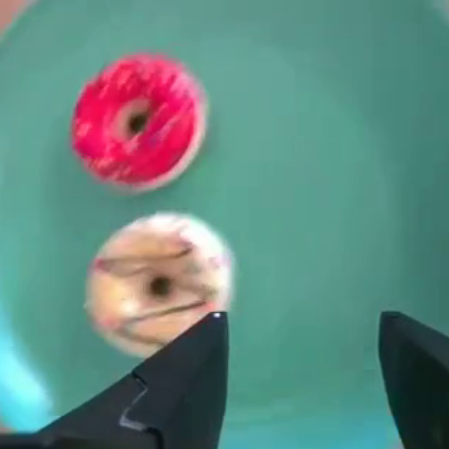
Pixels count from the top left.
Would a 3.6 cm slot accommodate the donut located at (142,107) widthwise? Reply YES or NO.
NO
